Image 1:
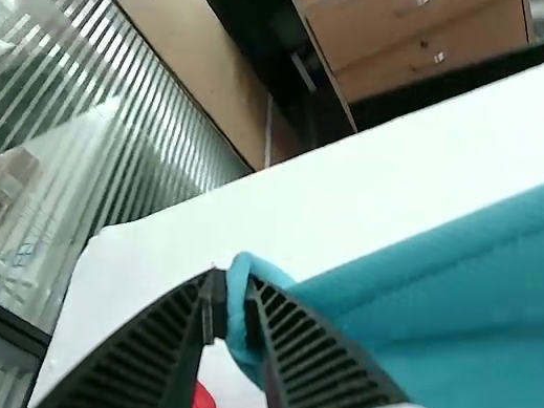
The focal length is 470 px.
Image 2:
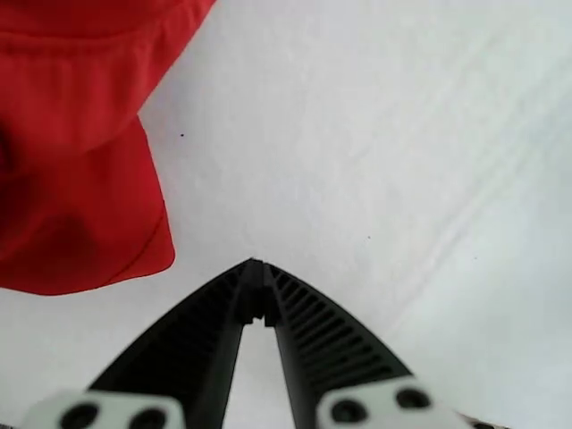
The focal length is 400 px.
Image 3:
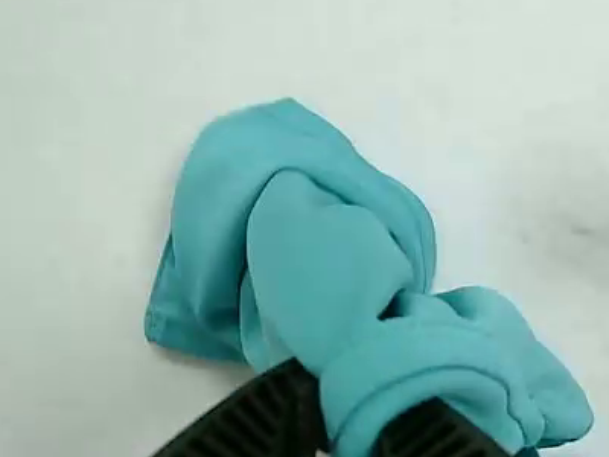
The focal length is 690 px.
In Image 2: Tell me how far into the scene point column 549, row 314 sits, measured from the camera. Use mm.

approx. 202 millimeters

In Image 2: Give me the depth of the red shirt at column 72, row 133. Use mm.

approx. 86 millimeters

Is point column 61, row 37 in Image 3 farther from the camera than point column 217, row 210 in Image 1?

no

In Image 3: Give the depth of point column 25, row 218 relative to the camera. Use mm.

approx. 382 millimeters

